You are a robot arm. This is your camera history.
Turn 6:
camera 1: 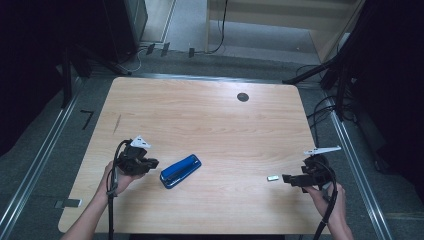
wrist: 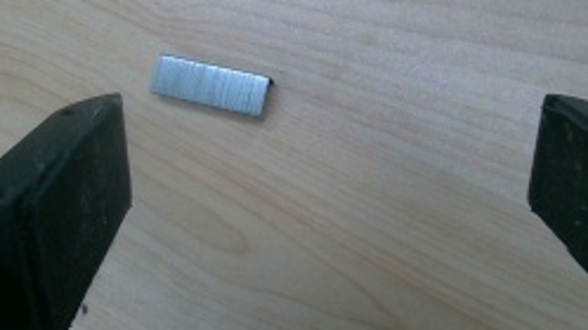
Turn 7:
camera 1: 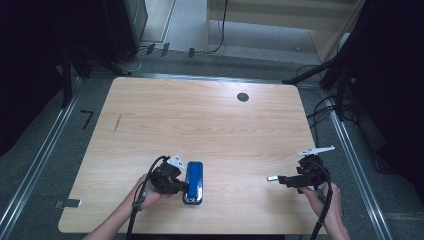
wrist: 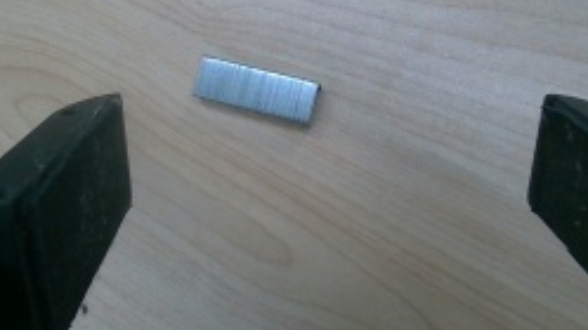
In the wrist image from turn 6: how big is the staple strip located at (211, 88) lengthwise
0.036m.
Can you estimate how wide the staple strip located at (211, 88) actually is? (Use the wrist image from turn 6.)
0.011m.
